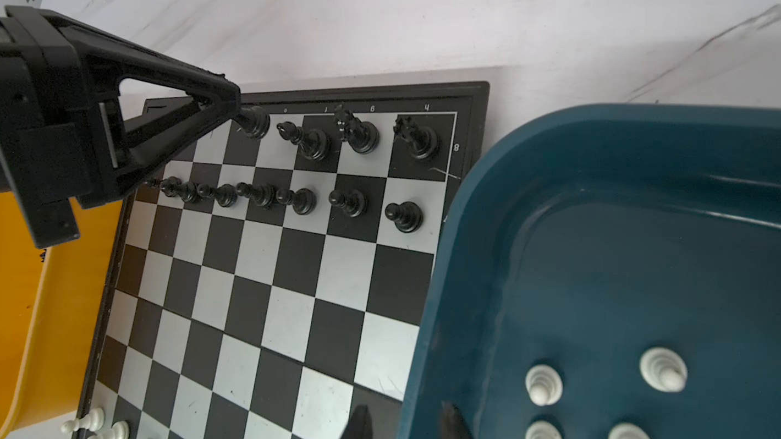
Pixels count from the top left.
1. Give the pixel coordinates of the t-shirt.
No t-shirt in view, so I can't say.
2. Where in the image do you see a blue tray, and how far from the camera (in cm)?
(688, 154), 12.8 centimeters
